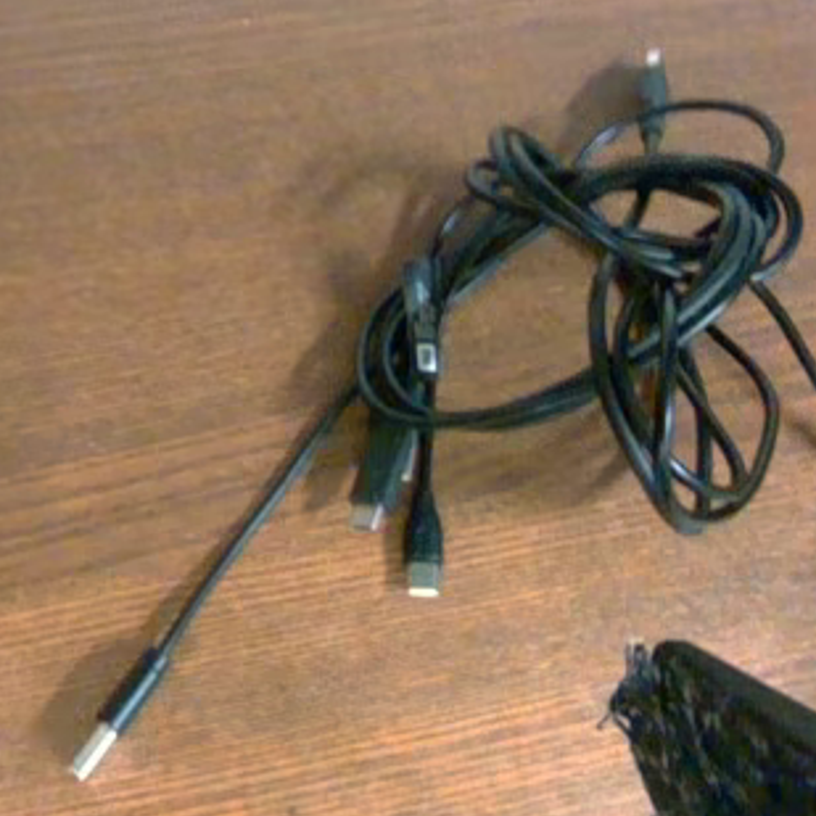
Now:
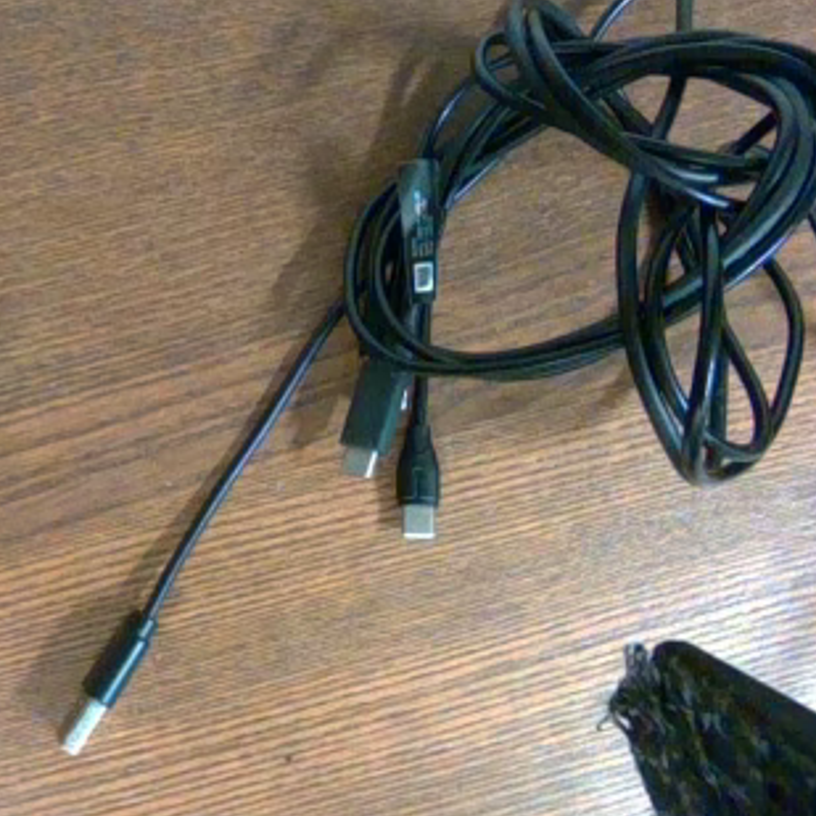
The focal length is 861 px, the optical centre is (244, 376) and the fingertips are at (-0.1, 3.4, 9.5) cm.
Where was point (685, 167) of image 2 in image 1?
[646, 247]
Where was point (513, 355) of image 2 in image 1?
[503, 407]
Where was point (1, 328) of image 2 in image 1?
[50, 394]
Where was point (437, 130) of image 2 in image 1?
[439, 240]
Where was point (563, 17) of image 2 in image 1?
[545, 151]
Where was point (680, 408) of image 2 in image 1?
[648, 441]
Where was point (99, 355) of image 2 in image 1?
[135, 420]
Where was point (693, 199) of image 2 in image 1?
[652, 271]
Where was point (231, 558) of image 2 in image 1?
[244, 609]
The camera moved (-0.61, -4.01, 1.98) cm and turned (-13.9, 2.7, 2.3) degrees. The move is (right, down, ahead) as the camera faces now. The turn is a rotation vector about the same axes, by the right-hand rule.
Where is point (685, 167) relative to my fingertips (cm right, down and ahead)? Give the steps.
Match in image 1: (646, 247)
Lens distortion: small
Corrected for the turn = (646, 247) rotated by (13.9, -2.7, -2.3) degrees = (614, 10)
Parallax in y = 10 - 167 = -157 px
Pixels from centre = 10 - 376 = -366 px
Depth = (focal length * move down - pixels from centre * move ahead) / parallax = (861 * (-4.01) - (-366) * 1.98) / (-157) = (-3452.61 - (-724.68)) / (-157) = -2727.93 / (-157) = 17.4 cm
Right of the camera = (x - centre x) * depth / focal length = (685 - 244) * 17.4 / 861 = 8.9 cm
Down from the camera = (y - centre y) * depth / focal length = (167 - 376) * 17.4 / 861 = -4.2 cm
Offset = (right, down, depth) - fingertips = (8.9, -4.2, 17.4) - (-0.1, 3.4, 9.5) = (9.0, -7.6, 7.9) cm
If I closed now, would that point be between the fingertips? no
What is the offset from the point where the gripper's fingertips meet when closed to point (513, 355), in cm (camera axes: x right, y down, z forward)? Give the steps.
Match in image 1: (503, 407)
Lens distortion: small
Corrected for the turn = (503, 407) rotated by (13.9, -2.7, -2.3) degrees = (461, 187)
Parallax in y = 187 - 355 = -168 px
Pixels from centre = 187 - 376 = -189 px
Depth = (focal length * move down - pixels from centre * move ahead) / parallax = (861 * (-4.01) - (-189) * 1.98) / (-168) = (-3452.61 - (-374.22)) / (-168) = -3078.39 / (-168) = 18.3 cm
Right of the camera = (x - centre x) * depth / focal length = (513 - 244) * 18.3 / 861 = 5.7 cm
Down from the camera = (y - centre y) * depth / focal length = (355 - 376) * 18.3 / 861 = -0.4 cm
Offset = (right, down, depth) - fingertips = (5.7, -0.4, 18.3) - (-0.1, 3.4, 9.5) = (5.8, -3.8, 8.8) cm
If I closed now, would that point be between the fingertips? no
